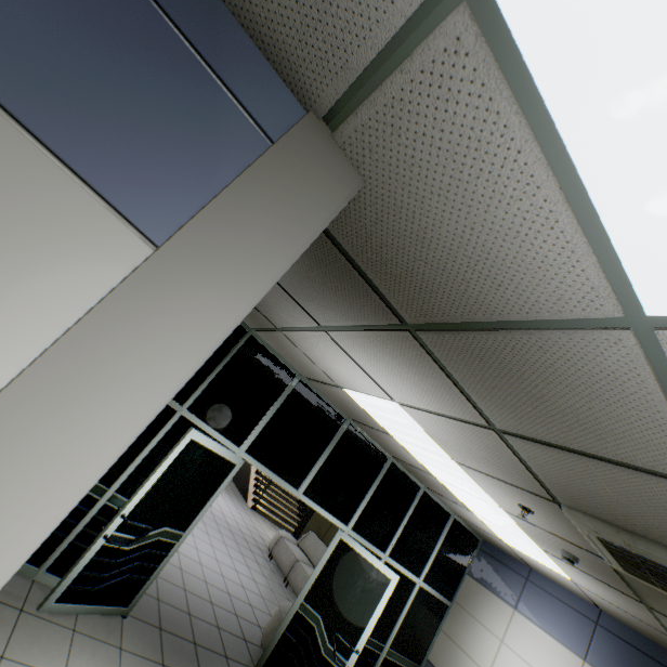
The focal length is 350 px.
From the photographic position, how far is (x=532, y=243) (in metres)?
1.04

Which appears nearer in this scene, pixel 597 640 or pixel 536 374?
pixel 536 374

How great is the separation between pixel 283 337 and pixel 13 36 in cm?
309

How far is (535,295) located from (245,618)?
6689mm

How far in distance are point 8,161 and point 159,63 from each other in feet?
1.54

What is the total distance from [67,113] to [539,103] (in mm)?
1117

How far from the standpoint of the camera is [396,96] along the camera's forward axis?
3.08 ft

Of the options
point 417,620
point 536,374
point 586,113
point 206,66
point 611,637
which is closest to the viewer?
point 586,113

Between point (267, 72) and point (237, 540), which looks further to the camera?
point (237, 540)

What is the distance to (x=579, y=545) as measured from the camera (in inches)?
125

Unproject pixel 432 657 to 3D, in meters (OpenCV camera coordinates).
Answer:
(1.68, 5.51, 5.95)

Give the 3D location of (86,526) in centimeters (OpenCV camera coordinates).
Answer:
(-260, 203, 361)

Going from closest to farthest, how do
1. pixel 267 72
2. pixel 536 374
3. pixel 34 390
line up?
pixel 34 390, pixel 267 72, pixel 536 374

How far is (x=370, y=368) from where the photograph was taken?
9.31ft

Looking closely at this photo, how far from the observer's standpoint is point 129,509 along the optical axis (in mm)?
3454

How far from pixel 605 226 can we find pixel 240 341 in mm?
3982

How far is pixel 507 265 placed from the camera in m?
1.17

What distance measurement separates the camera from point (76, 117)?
85 centimetres

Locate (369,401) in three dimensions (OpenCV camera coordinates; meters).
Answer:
(0.38, 0.72, 3.69)

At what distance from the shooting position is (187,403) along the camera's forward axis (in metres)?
4.07

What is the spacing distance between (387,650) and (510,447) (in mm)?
5309

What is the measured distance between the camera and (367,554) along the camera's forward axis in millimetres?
5000
